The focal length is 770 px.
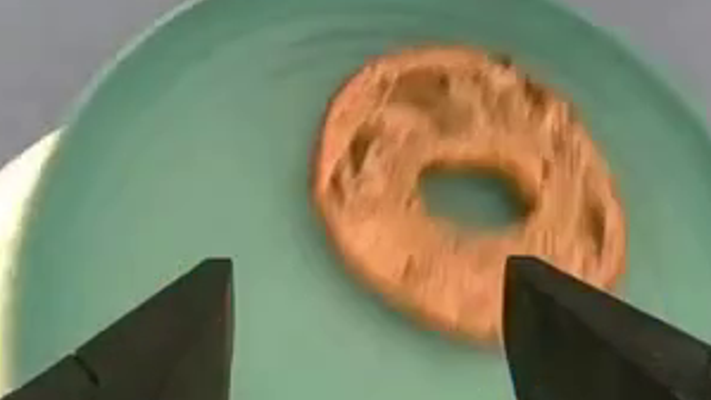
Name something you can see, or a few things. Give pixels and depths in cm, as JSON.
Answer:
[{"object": "bagel", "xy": [464, 198], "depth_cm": 27.2}]

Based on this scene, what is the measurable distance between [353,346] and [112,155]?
10.0 centimetres

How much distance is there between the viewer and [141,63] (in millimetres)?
234

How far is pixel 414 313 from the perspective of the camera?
24.4cm

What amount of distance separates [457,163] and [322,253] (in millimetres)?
56

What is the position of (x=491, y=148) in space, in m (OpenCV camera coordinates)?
(0.045, -0.018, 0.264)

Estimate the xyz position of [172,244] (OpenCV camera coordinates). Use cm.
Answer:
(-6.0, 1.4, 24.5)

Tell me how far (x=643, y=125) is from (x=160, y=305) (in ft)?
0.786

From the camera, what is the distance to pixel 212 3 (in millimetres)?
244

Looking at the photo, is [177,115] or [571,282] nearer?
[571,282]

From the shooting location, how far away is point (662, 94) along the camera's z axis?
0.923 ft

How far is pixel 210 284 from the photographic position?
0.093 m

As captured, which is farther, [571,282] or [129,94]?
[129,94]

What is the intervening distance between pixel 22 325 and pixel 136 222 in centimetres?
4.9

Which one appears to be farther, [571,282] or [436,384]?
[436,384]

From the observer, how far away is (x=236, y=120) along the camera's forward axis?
256mm

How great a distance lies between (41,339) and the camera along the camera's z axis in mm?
213

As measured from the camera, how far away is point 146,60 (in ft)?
0.772
